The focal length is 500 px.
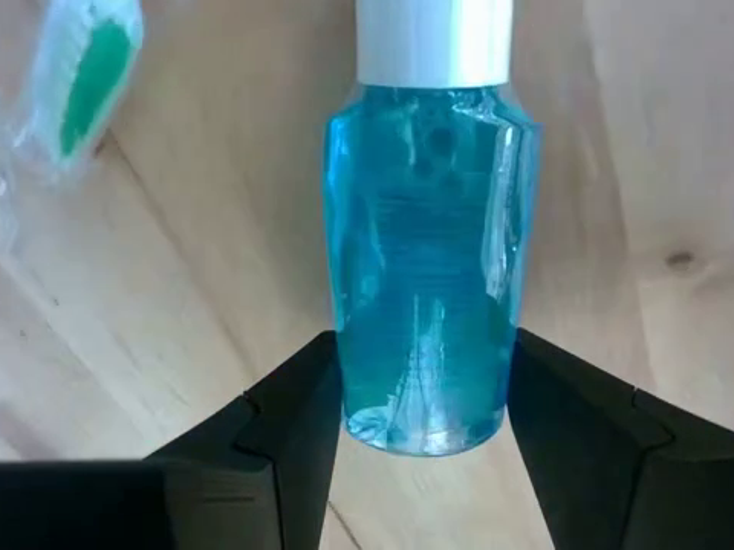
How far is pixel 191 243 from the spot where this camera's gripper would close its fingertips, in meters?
0.06

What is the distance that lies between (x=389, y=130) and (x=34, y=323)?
107mm

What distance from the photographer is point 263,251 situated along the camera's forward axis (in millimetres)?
109

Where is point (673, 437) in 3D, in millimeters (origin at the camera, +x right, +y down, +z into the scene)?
(39, 21, 62)

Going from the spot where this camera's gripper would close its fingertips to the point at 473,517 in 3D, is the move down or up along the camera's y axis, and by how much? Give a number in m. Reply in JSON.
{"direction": "down", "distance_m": 0.054}

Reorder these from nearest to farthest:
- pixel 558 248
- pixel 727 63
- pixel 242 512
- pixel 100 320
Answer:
pixel 242 512 → pixel 727 63 → pixel 558 248 → pixel 100 320

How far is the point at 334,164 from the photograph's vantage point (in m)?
0.08

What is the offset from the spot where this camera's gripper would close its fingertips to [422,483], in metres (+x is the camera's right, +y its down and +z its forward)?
(0.002, 0.041, 0.032)

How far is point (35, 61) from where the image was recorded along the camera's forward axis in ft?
0.30

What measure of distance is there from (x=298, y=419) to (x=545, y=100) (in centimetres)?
6.8

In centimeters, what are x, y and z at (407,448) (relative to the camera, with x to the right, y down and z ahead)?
(0.8, 3.3, 9.5)

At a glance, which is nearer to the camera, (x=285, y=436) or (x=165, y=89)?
(x=285, y=436)

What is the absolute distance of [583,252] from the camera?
101 mm

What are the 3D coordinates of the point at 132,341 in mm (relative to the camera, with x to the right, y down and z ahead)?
(-59, 17, 127)

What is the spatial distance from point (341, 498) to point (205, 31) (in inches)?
4.98

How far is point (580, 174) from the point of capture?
0.304 feet

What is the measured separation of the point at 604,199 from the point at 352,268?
51 millimetres

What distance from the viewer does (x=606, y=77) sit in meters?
0.08

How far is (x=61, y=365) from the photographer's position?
0.439 ft

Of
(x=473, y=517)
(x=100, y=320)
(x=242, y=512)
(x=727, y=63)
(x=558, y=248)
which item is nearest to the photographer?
(x=242, y=512)

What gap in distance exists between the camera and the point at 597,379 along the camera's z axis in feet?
0.26

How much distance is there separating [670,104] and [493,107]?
0.115 ft

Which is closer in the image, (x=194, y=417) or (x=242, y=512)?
(x=242, y=512)

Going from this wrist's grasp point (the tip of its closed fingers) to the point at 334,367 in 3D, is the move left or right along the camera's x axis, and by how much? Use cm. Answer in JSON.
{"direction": "left", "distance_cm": 2.0}

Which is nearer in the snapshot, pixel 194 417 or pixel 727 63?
pixel 727 63

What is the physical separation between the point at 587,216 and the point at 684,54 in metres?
0.03

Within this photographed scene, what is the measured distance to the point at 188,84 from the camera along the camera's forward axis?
9.3cm
